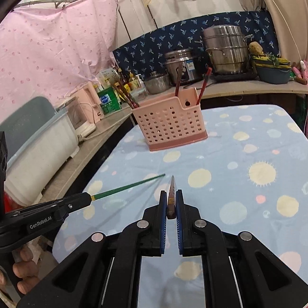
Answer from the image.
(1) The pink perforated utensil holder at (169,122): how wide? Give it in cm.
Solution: 18
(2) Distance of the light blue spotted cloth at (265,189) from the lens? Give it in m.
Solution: 0.23
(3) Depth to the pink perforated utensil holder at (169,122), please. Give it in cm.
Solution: 39
